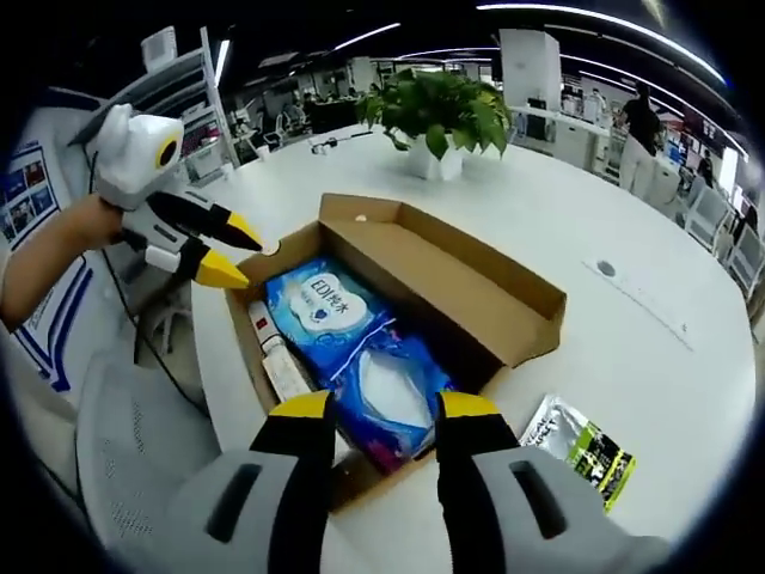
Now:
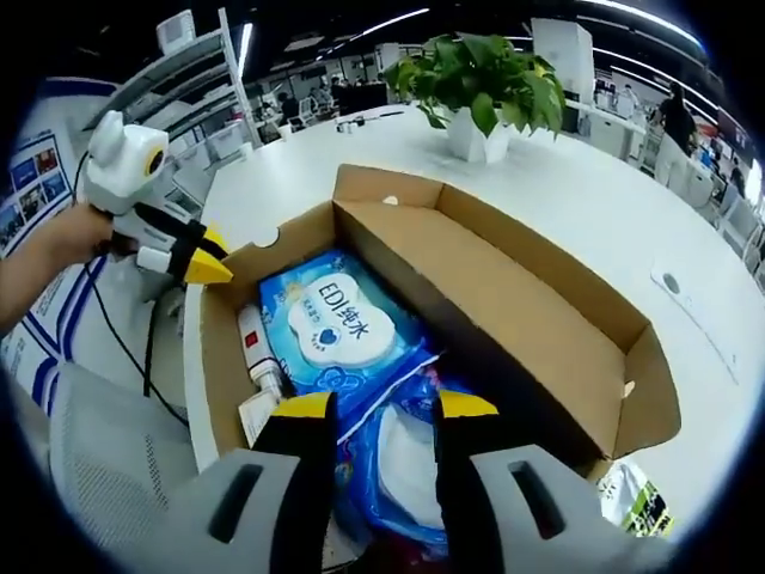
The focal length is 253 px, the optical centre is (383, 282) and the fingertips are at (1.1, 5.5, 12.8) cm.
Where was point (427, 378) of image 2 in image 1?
[390, 334]
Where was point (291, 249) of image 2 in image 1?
[288, 257]
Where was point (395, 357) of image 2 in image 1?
[368, 323]
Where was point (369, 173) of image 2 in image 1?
[345, 199]
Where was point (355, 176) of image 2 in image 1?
[334, 202]
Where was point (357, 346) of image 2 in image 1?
[342, 318]
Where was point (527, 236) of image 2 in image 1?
[464, 239]
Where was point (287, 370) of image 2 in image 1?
[292, 338]
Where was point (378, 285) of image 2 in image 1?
[353, 278]
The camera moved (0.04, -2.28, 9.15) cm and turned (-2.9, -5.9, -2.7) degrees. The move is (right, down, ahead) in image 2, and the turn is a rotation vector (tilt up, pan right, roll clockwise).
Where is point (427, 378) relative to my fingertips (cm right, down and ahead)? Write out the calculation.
Same point in image 1: (390, 334)
Lens distortion: too large to triangulate
Depth by eye ≈ 14.5 cm
Right of the camera ≈ 2.7 cm
Down from the camera ≈ 5.9 cm
Offset = (right, down, depth) - fingertips = (2.7, 5.9, 14.5) - (1.1, 5.5, 12.8) = (1.6, 0.4, 1.7) cm
Between the fingers? no
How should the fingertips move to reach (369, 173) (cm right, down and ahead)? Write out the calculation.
Same point in image 1: (345, 199)
Lens distortion: too large to triangulate
Depth by eye ≈ 25.0 cm
Right of the camera ≈ -1.5 cm
Down from the camera ≈ -11.5 cm
Offset = (right, down, depth) - fingertips = (-1.5, -11.5, 25.0) - (1.1, 5.5, 12.8) = (-2.6, -17.0, 12.2) cm
Between the fingers? no
